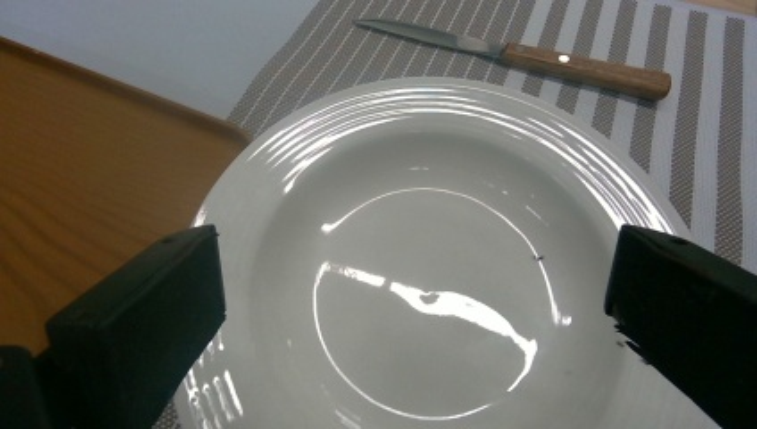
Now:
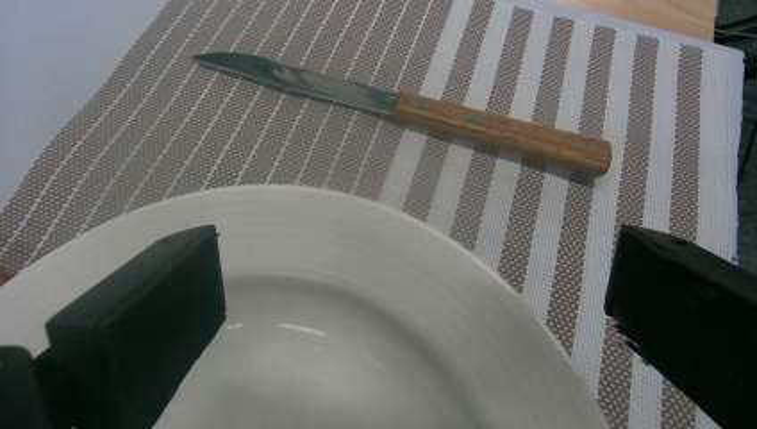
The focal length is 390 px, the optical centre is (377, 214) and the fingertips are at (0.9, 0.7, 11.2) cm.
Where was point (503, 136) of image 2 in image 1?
[586, 70]
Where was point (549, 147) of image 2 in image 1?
[621, 77]
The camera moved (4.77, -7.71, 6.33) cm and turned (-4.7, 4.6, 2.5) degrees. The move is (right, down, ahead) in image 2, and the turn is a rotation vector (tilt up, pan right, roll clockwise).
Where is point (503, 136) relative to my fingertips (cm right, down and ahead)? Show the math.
Same point in image 1: (586, 70)
Lens distortion: small
Without the rotation = (586, 70) rotated by (4.7, -4.6, -2.5) degrees = (547, 30)
Shift in y = 30 - 136 = -106 px
Pixels from centre = 30 - 214 = -184 px
Depth = (focal length * move down - pixels from centre * move ahead) / shift = (390 * (-7.71) - (-184) * 6.33) / (-106) = (-3006.9 - (-1164.72)) / (-106) = -1842.18 / (-106) = 17.4 cm
Right of the camera = (x - centre x) * depth / focal length = (503 - 377) * 17.4 / 390 = 5.6 cm
Down from the camera = (y - centre y) * depth / focal length = (136 - 214) * 17.4 / 390 = -3.5 cm
Offset = (right, down, depth) - fingertips = (5.6, -3.5, 17.4) - (0.9, 0.7, 11.2) = (4.7, -4.2, 6.2) cm
Between the fingers? no
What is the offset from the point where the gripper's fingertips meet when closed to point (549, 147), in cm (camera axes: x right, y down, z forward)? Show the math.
Same point in image 1: (621, 77)
Lens distortion: small
Without the rotation = (621, 77) rotated by (4.7, -4.6, -2.5) degrees = (580, 37)
Shift in y = 37 - 147 = -110 px
Pixels from centre = 37 - 214 = -177 px
Depth = (focal length * move down - pixels from centre * move ahead) / shift = (390 * (-7.71) - (-177) * 6.33) / (-110) = (-3006.9 - (-1120.41)) / (-110) = -1886.49 / (-110) = 17.1 cm
Right of the camera = (x - centre x) * depth / focal length = (549 - 377) * 17.1 / 390 = 7.5 cm
Down from the camera = (y - centre y) * depth / focal length = (147 - 214) * 17.1 / 390 = -2.9 cm
Offset = (right, down, depth) - fingertips = (7.5, -2.9, 17.1) - (0.9, 0.7, 11.2) = (6.6, -3.6, 5.9) cm
Between the fingers? no
